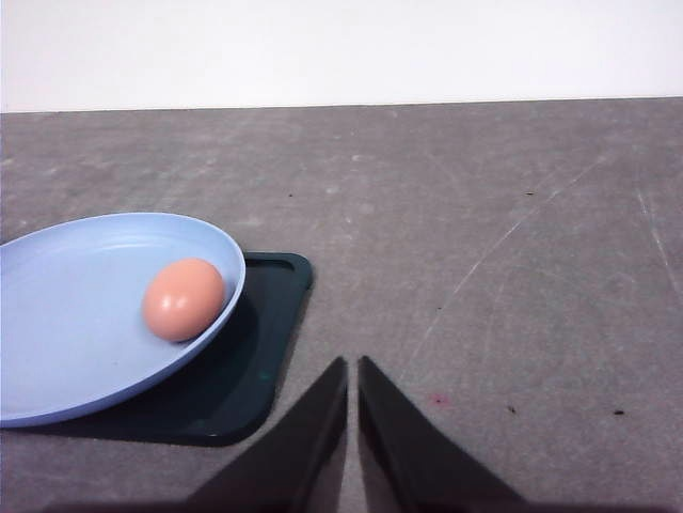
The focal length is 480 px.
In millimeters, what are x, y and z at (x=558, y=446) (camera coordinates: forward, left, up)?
(232, -99, -91)

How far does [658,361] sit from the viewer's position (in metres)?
0.272

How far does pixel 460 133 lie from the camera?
59.0 cm

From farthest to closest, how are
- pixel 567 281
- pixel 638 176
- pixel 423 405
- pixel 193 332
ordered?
pixel 638 176
pixel 567 281
pixel 193 332
pixel 423 405

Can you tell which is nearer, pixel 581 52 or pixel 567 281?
pixel 567 281

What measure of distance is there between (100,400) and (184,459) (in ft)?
0.161

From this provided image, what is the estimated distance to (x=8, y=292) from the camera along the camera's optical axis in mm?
338

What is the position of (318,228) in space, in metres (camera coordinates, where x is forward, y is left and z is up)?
(0.417, 0.028, 0.024)

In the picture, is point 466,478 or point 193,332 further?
point 193,332

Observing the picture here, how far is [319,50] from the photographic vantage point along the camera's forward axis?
0.670 meters

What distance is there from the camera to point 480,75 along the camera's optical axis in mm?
665

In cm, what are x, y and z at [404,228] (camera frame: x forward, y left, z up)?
(40.9, -4.6, 2.3)

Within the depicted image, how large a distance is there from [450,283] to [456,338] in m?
0.056

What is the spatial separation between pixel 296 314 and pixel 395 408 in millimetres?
225

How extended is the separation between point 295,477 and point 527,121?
0.621 meters

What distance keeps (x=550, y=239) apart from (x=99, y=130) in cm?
60.5

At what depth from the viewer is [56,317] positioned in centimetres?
32.3

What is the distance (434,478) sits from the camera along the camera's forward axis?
2.78 inches

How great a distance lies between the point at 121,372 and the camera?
11.01 inches

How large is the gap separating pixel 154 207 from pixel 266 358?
0.831 ft

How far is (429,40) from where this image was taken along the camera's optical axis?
64.7 centimetres

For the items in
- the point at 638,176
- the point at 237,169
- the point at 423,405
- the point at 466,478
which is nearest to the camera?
the point at 466,478

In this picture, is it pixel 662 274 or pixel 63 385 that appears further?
pixel 662 274
